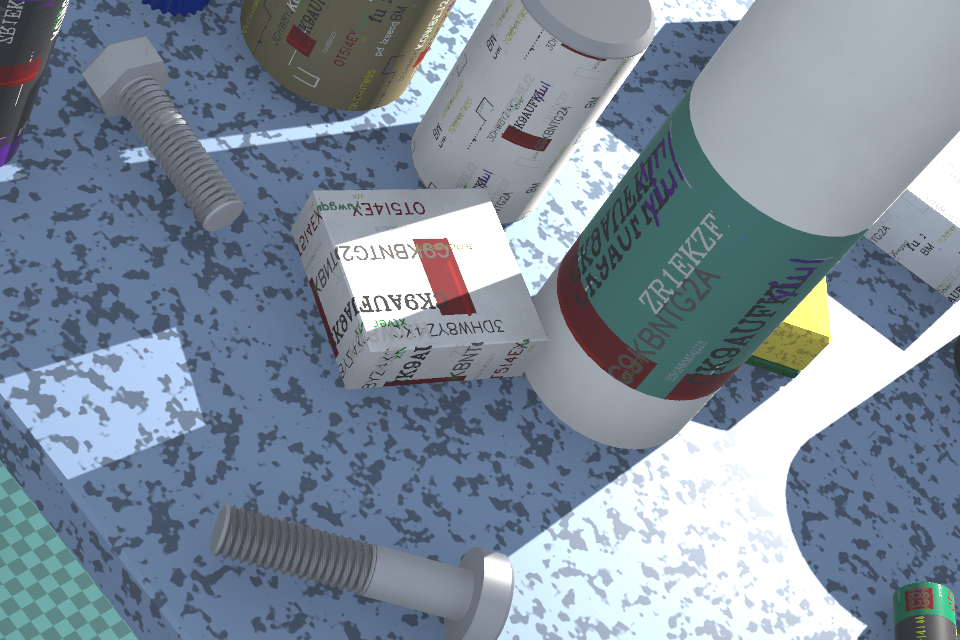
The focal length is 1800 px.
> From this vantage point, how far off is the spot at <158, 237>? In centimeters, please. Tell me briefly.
Somewhere near 74.1 centimeters.
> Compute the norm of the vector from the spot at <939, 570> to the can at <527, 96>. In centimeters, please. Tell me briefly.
About 28.6 centimeters, straight-line.
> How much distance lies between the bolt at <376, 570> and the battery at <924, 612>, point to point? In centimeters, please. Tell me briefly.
The distance is about 25.2 centimeters.
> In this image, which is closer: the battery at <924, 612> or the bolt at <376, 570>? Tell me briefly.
The closer one is the bolt.
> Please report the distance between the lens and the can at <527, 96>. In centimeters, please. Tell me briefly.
I'd say 75.6 centimeters.
